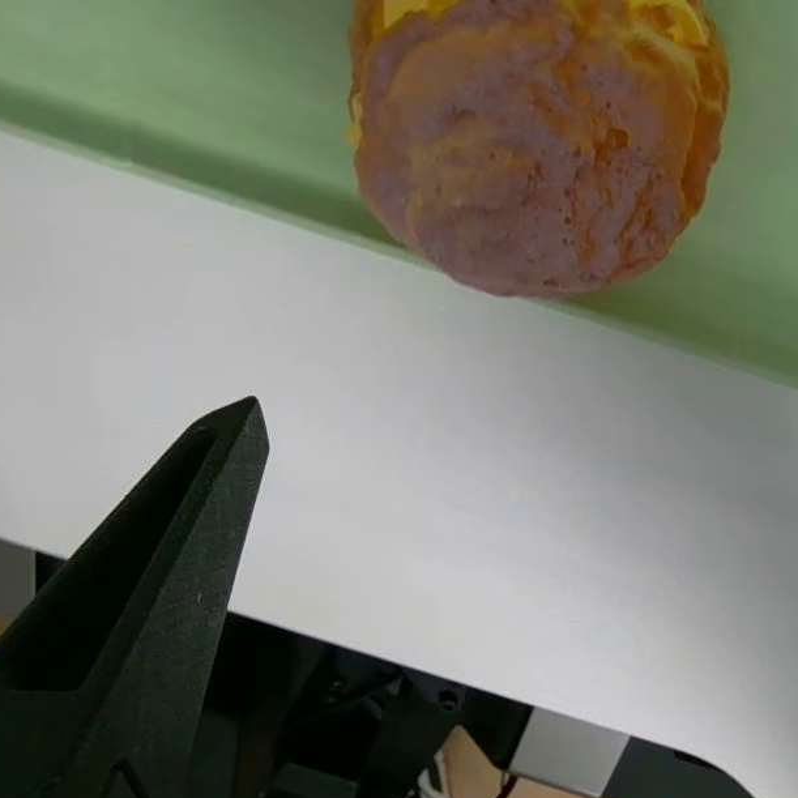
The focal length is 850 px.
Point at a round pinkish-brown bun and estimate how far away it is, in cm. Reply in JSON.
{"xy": [541, 144], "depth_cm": 14.2}
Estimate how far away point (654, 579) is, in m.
0.26
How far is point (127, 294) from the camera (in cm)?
22.9
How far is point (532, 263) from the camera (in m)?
0.15
